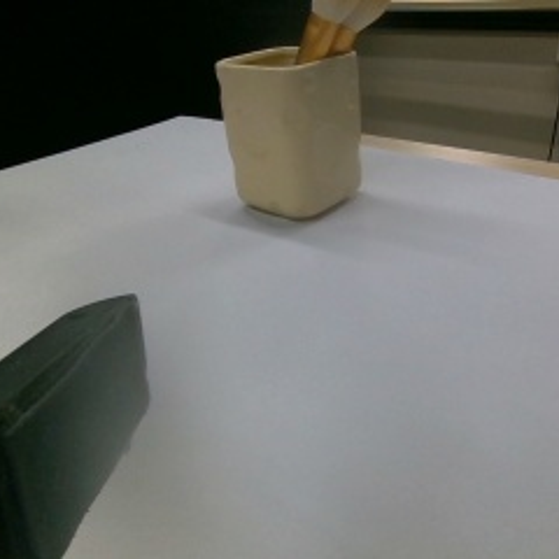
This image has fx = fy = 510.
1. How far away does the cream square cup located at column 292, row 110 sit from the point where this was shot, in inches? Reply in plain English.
The cream square cup located at column 292, row 110 appears at a camera distance of 12.9 inches.
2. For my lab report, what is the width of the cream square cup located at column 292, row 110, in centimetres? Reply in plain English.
From the image, the width of the cream square cup located at column 292, row 110 is estimated at 9.9 centimetres.
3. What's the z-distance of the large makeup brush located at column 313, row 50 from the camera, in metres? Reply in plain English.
The estimated depth of the large makeup brush located at column 313, row 50 from the camera is 0.348 metres.
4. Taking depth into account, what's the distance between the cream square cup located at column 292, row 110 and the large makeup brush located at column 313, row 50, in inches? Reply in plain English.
In the real scene, the cream square cup located at column 292, row 110 and the large makeup brush located at column 313, row 50 are separated by 2.1 inches, point to point.
